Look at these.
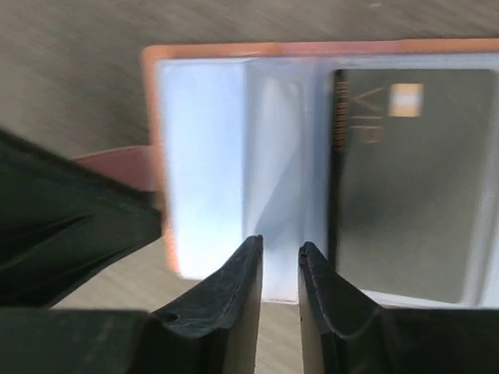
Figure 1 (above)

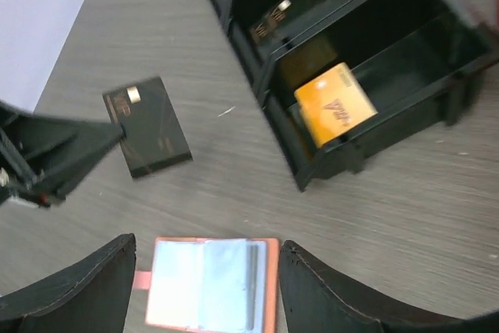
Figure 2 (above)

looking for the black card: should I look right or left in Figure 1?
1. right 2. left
1
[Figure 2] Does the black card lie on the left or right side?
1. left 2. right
1
